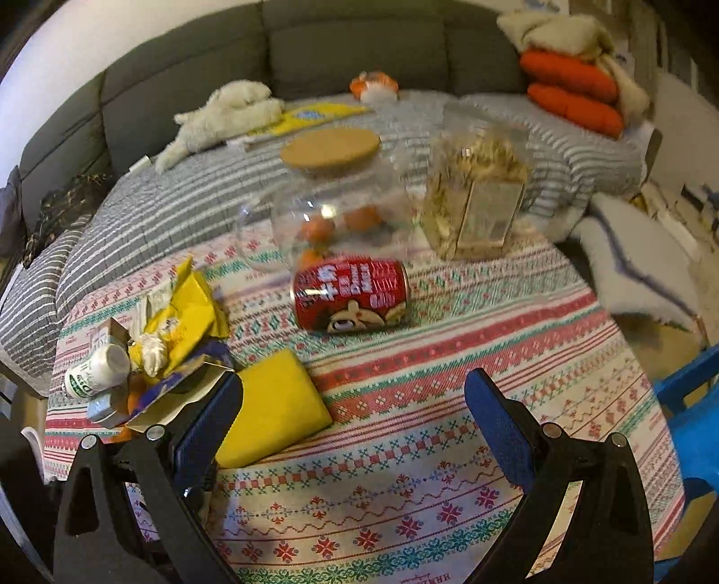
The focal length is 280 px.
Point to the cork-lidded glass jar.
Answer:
[332, 197]

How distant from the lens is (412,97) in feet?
1.890

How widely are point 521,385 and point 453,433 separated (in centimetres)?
7.1

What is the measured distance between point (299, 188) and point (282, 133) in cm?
26.5

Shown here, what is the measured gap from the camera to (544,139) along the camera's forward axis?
460 millimetres

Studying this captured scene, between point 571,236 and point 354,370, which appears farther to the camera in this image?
point 571,236

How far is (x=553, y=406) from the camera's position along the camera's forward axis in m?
0.170

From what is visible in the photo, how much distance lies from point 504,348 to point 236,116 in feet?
1.880

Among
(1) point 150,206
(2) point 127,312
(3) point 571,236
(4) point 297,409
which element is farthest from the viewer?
(3) point 571,236

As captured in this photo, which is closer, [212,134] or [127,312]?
[127,312]

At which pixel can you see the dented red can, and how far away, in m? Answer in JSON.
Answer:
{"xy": [351, 294], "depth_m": 0.199}

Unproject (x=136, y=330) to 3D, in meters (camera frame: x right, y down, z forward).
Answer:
(-0.251, 0.038, 0.248)

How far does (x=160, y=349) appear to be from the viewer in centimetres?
21.3

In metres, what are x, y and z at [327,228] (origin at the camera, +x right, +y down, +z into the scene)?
(-0.022, -0.058, 0.230)

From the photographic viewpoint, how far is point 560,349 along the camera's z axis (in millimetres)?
202

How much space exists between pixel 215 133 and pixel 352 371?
19.38 inches

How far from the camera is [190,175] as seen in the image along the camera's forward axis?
354mm

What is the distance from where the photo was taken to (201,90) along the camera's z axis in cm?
52.7

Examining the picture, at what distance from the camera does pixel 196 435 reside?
6.8 cm
